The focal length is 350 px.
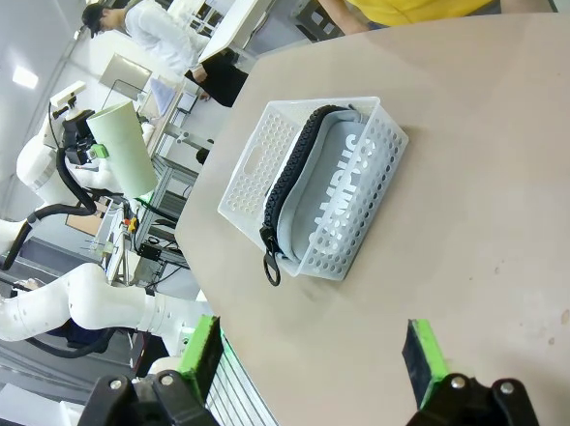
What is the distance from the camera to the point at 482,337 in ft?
0.813

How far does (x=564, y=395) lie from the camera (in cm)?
17.0

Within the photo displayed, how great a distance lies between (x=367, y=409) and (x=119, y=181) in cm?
53.4

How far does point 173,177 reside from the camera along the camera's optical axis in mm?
2221

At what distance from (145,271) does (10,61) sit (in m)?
2.622

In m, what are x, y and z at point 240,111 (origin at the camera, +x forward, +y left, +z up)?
(0.920, 0.121, 0.275)

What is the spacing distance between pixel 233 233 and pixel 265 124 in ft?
0.743

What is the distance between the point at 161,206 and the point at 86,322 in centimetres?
145.4

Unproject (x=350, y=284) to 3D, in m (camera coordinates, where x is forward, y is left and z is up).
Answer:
(0.394, -0.076, -0.083)

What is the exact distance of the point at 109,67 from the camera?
374.5 centimetres

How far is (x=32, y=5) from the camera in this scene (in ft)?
7.631

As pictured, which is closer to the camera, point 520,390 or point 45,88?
point 520,390

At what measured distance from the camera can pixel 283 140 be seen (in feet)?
2.016

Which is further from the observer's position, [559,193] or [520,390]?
[559,193]

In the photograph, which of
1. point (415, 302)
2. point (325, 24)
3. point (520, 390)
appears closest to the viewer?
point (520, 390)

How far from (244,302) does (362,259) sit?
9.87 inches

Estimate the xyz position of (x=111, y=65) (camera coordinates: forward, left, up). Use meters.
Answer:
(3.738, 2.164, 1.846)

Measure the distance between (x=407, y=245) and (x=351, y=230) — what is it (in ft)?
0.224

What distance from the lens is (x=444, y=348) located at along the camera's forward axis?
27.2 centimetres

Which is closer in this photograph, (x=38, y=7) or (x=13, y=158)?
(x=38, y=7)

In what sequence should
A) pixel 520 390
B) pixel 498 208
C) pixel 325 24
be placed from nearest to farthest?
pixel 520 390, pixel 498 208, pixel 325 24

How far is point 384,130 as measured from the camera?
1.211 feet

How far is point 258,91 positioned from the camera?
0.872 metres
